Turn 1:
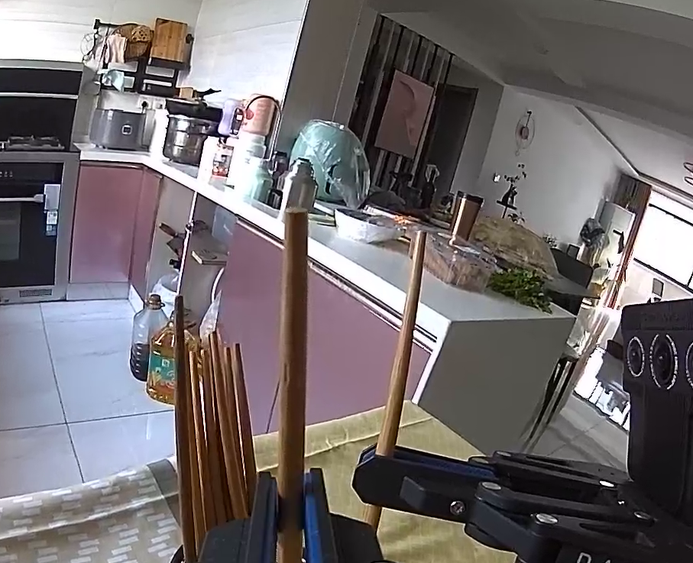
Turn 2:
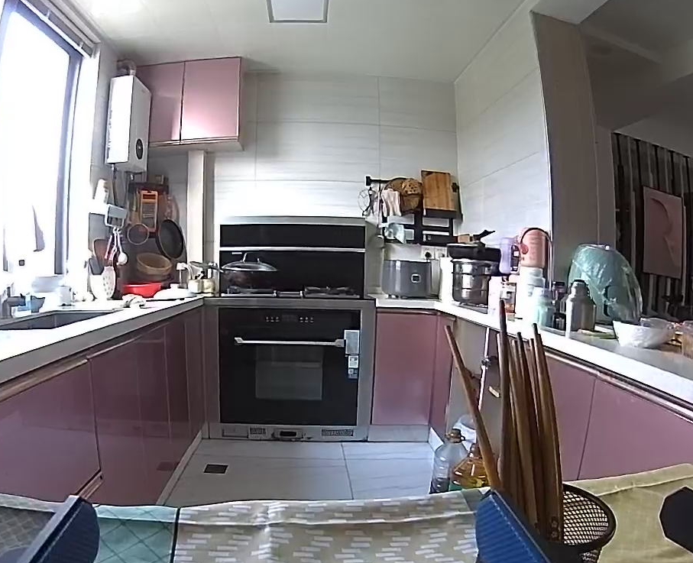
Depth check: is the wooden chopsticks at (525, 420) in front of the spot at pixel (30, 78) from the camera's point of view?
Yes
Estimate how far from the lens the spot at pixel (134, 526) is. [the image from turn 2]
Depth: 1.1 ft.
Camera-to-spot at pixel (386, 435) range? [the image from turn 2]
The depth is 8.2 ft.
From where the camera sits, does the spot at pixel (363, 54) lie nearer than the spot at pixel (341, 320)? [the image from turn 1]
No
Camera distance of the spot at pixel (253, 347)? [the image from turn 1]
That's 4.4 ft.
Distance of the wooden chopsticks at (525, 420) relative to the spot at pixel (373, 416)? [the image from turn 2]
Roughly 7.5 ft in a straight line.
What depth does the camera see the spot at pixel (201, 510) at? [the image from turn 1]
Looks like 0.7 ft.
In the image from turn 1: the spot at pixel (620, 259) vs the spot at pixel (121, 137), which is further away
Probably the spot at pixel (620, 259).
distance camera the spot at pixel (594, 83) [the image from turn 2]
Roughly 8.7 ft.
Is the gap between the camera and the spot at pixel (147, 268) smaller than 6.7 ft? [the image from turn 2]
No
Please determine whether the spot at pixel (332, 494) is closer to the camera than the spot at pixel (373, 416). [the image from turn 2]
Yes
